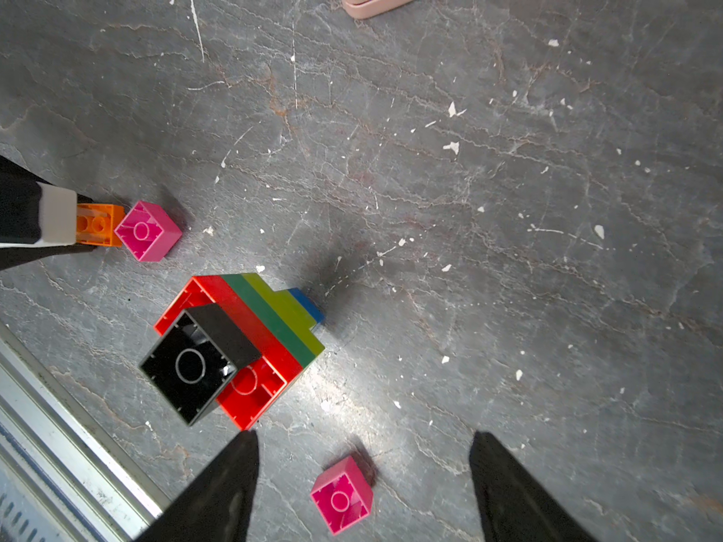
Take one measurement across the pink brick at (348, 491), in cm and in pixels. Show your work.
Physical size ≈ 3.7 cm
Edges: (319, 509), (366, 481)
Size in the image = √((366 - 319)² + (509 - 481)²) = 55 px
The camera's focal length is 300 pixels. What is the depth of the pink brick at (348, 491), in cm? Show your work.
Depth = focal length × physical size / size in the image = 300 × 3.7 / 55 = 20.2 cm
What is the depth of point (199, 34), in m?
0.243
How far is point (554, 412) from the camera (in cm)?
20.8
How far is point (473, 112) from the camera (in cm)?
21.2
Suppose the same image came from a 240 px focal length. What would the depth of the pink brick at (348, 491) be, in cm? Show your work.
Depth = focal length × physical size / size in the image = 240 × 3.7 / 55 = 16.1 cm
